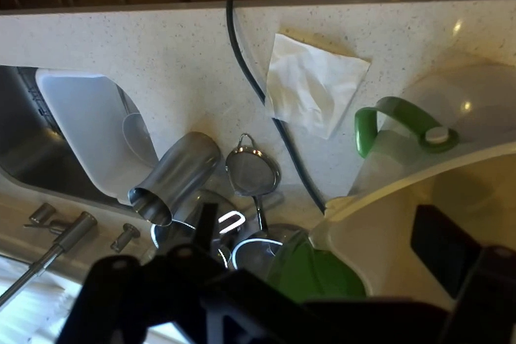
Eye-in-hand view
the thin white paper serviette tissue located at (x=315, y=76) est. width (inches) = 5
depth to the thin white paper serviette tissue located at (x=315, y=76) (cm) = 47
